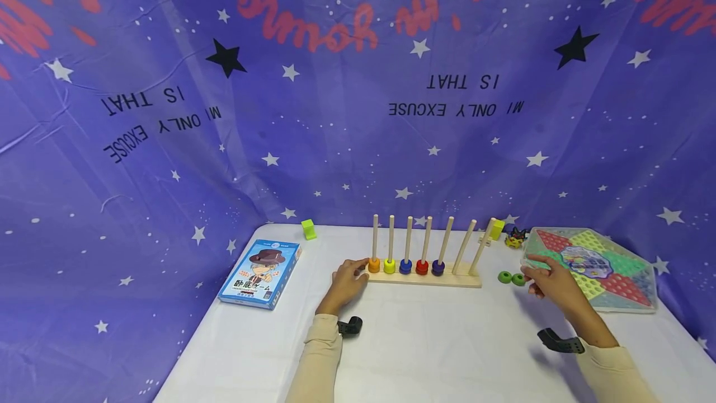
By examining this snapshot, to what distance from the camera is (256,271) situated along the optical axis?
639 millimetres

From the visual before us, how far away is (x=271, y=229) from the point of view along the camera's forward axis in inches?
30.89

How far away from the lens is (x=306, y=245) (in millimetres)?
758

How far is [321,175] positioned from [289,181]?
94mm

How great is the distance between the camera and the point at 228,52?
483mm

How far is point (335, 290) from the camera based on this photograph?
0.558 metres

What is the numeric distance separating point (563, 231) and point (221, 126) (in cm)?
92.8

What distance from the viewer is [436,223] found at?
77.1cm

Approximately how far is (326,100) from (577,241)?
758 millimetres

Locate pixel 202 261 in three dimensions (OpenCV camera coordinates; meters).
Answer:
(-0.355, 0.150, 0.594)

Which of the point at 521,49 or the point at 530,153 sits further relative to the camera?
the point at 530,153

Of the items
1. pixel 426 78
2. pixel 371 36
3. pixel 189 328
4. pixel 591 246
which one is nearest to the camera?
pixel 371 36

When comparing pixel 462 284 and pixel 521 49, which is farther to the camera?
pixel 462 284

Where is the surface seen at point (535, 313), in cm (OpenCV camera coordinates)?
(37.3, 26.2, 55.6)

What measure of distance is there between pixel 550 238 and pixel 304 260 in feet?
2.208

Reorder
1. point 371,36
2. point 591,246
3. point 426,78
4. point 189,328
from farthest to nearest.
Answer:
point 591,246 → point 189,328 → point 426,78 → point 371,36

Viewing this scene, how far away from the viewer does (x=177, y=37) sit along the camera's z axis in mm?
460

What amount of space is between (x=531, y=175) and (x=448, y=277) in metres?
0.341

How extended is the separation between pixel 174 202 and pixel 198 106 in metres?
0.216

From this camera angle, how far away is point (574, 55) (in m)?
0.471

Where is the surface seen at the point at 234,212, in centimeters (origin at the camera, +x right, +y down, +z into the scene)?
(-33.6, 3.2, 70.5)

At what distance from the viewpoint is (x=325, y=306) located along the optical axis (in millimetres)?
526
